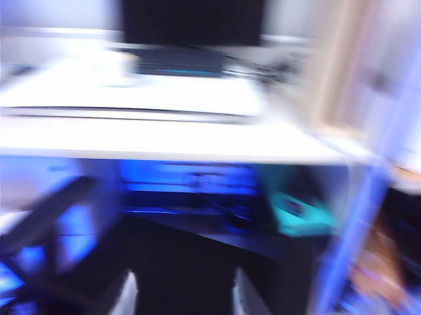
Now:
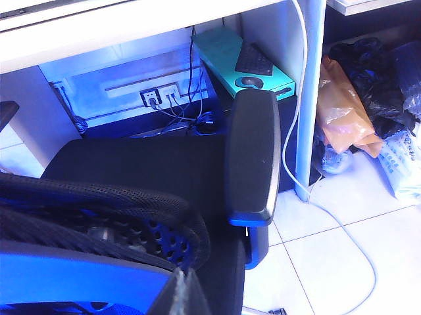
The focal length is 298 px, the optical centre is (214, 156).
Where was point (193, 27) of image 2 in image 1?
hidden
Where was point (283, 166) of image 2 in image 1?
hidden
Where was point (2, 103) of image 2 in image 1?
[85, 177]
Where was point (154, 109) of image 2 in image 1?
[193, 191]
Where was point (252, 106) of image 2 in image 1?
[300, 256]
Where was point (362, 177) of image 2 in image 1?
out of view
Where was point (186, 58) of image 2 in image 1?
hidden
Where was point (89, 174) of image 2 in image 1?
[130, 257]
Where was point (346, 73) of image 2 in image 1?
[381, 217]
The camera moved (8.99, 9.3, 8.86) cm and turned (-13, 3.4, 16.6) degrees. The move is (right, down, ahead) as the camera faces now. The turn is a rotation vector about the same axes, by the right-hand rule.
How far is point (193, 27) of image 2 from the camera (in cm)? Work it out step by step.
Match in image 1: hidden, so can't triangulate
Depth by eye ≈ 117.1 cm
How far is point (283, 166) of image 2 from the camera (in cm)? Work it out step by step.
Match in image 1: hidden, so can't triangulate
Depth by eye ≈ 104.1 cm
